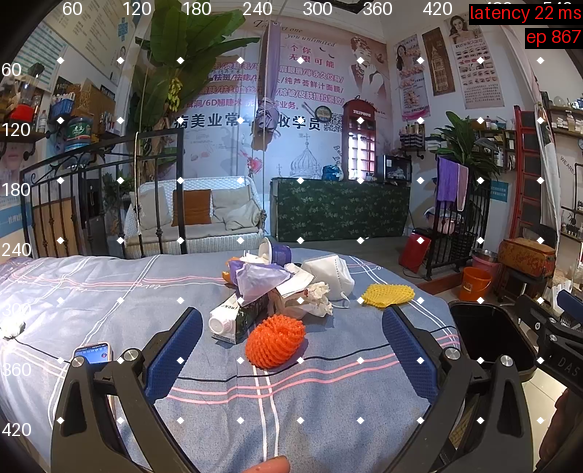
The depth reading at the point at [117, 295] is 0.38 metres.
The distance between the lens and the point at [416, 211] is 2.77 metres.
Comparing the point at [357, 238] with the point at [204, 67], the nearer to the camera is the point at [204, 67].
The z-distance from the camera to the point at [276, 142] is 2.67 metres.
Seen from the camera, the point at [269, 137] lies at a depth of 2.60 metres.
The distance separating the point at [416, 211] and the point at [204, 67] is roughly 3.29 metres.
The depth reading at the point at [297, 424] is 0.17 metres.
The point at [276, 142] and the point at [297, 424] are 2.92 metres apart.
